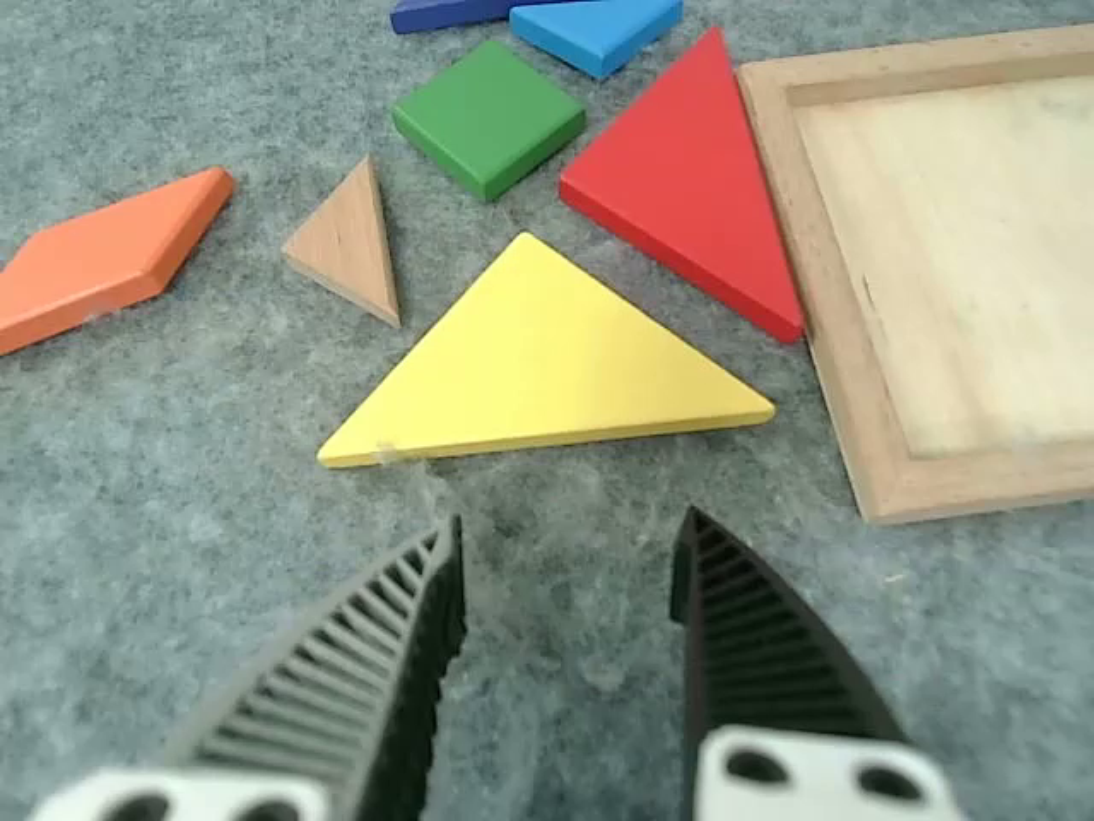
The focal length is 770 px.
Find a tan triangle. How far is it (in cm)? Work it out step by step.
Position in the image: (351, 245)
Opposite edges: (285, 258), (387, 241)
Span in pixels = √((387 - 285)² + (258 - 241)²) = 103 px
Actual span ≈ 2.4 cm
Distance from the camera = focal length × actual span / span in pixels = 770 × 2.4 / 103 = 17.9 cm
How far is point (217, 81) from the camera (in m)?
0.200
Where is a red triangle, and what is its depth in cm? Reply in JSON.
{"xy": [693, 180], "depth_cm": 17.7}
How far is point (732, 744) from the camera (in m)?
0.076
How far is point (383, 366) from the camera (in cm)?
16.9
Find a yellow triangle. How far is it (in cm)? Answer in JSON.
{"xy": [539, 366], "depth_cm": 16.3}
